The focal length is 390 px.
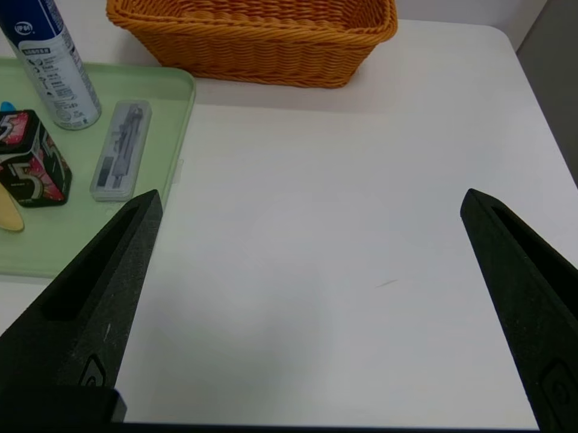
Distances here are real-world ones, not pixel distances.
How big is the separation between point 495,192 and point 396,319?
0.177 m

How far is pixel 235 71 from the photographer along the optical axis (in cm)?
44.6

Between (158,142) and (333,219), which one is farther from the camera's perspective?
(158,142)

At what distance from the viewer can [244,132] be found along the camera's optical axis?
1.360 feet

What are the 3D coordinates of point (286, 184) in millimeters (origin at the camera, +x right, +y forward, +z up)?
(-2, 378, 31)

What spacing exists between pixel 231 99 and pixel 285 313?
257 mm

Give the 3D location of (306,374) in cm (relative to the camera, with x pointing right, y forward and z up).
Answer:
(1.3, 28.2, -11.4)

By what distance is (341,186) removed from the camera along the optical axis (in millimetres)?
381

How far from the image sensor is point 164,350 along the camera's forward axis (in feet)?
0.934

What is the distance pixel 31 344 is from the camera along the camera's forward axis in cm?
6.4

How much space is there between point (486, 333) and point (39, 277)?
360mm

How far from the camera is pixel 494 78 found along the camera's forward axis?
49.2cm

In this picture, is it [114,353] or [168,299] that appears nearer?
[114,353]

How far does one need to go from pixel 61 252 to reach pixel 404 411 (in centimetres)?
29.6

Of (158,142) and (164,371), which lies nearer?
(164,371)

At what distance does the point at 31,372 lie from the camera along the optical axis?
0.196 feet

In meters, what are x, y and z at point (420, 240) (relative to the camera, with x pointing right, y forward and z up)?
(0.117, 0.351, -0.021)

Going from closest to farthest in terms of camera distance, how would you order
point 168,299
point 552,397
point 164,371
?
point 552,397 < point 164,371 < point 168,299

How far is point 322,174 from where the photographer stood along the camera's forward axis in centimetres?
38.8

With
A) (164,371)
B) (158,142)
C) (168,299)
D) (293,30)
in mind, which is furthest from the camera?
(158,142)

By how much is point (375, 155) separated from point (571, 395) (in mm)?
350

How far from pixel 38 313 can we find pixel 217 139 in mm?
350

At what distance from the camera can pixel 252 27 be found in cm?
36.9
